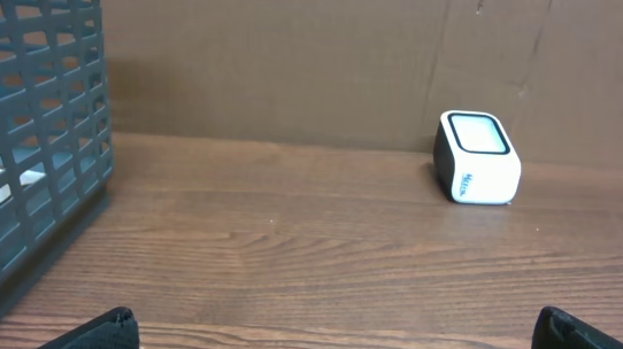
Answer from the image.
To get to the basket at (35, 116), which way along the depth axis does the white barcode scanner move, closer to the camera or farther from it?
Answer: closer
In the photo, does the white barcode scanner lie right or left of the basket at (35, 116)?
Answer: right
